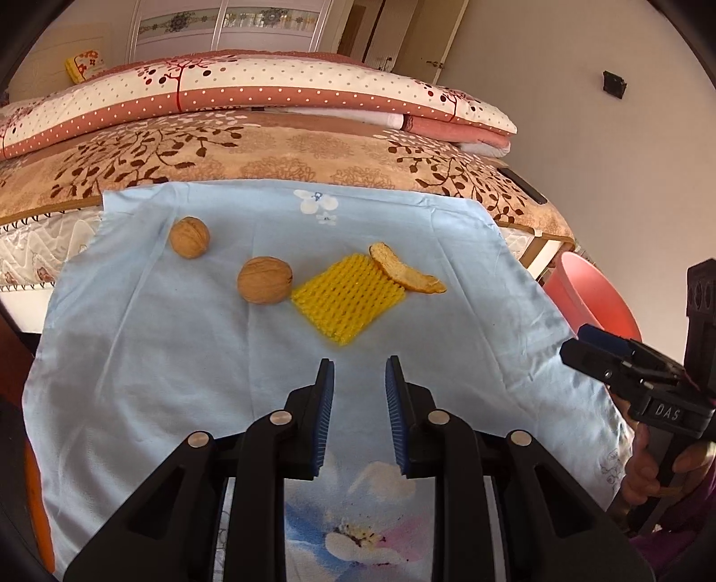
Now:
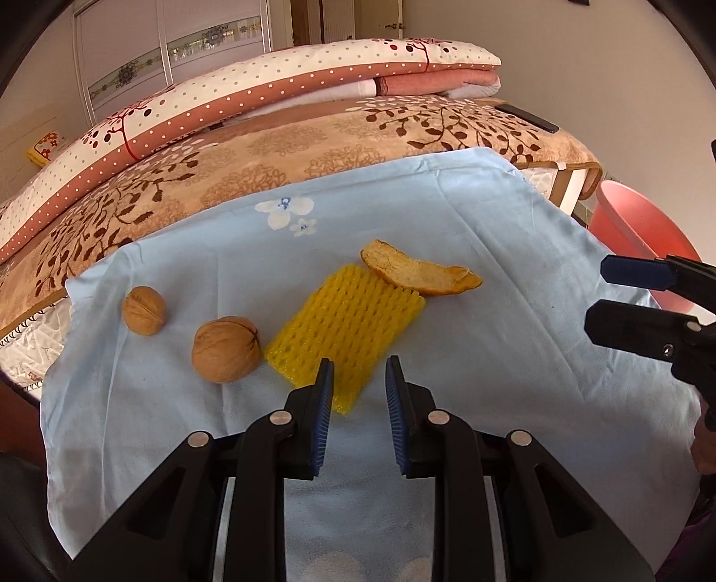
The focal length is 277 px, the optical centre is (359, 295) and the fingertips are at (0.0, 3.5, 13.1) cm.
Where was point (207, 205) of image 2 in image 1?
[245, 176]
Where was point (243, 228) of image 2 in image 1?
[280, 204]
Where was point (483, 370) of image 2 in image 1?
[436, 346]
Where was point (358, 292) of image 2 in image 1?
[364, 272]
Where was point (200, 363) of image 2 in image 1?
[249, 281]
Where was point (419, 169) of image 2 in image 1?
[420, 203]
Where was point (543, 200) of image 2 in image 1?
[508, 253]
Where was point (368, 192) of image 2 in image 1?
[378, 208]
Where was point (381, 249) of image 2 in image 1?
[383, 249]
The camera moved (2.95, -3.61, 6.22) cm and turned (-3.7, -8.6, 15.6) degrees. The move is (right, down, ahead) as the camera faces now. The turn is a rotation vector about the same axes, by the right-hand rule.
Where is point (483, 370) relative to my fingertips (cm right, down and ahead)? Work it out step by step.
Same point in image 1: (436, 346)
Lens distortion: too large to triangulate
Depth by eye ~ 13.5 cm
Right of the camera ~ 6.7 cm
Down from the camera ~ 4.1 cm
From the fingertips = (right, down, depth) - fingertips = (6.7, 4.1, 13.5) - (0.0, 3.5, 13.1) = (6.7, 0.6, 0.4) cm
Between the fingers? no
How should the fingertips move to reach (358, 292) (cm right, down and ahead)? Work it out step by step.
Same point in image 1: (364, 272)
Lens distortion: small
With the camera's turn undone = (364, 272) rotated by (3.7, 8.6, -15.6) degrees = (397, 247)
Shift in y = 247 - 292 = -45 px
Pixels from centre = 247 - 295 = -48 px
Depth = (focal length * move down - pixels from centre * move ahead) / shift = (277 * (-3.61) - (-48) * 6.22) / (-45) = (-999.97 - (-298.56)) / (-45) = -701.41 / (-45) = 15.6 cm
Right of the camera = (x - centre x) * depth / focal length = (358 - 359) * 15.6 / 277 = -0.1 cm
Down from the camera = (y - centre y) * depth / focal length = (292 - 295) * 15.6 / 277 = -0.2 cm
From the fingertips = (right, down, depth) - fingertips = (-0.1, -0.2, 15.6) - (0.0, 3.5, 13.1) = (-0.1, -3.7, 2.5) cm
Between the fingers? no
